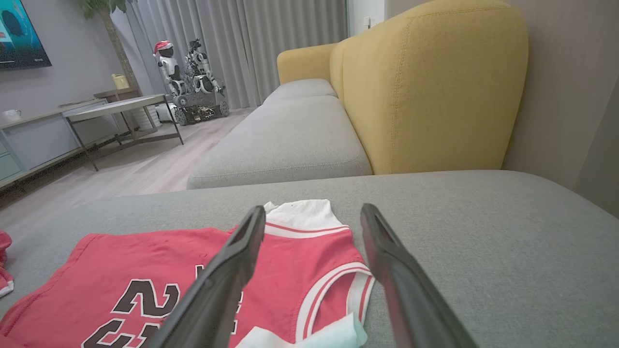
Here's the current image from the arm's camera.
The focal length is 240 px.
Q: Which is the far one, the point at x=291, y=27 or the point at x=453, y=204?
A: The point at x=291, y=27.
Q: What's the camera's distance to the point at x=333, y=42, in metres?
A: 3.33 meters.
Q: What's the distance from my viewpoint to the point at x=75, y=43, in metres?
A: 2.46 meters.
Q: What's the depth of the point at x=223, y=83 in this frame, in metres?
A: 3.34 meters.
